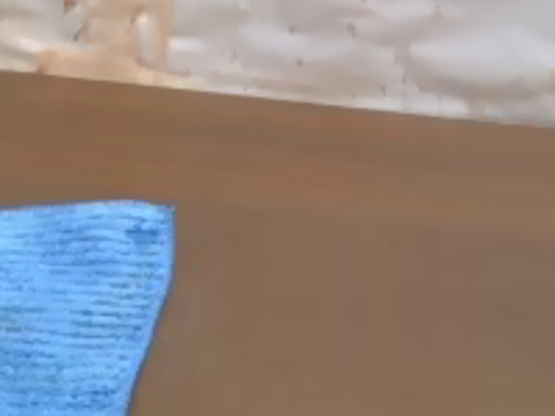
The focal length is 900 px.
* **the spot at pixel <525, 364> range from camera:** 0.39 m
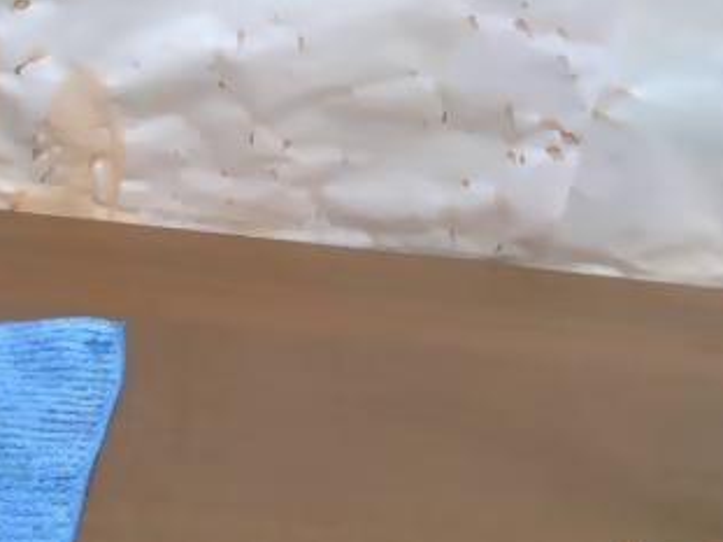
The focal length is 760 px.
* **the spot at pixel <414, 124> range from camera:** 0.60 m
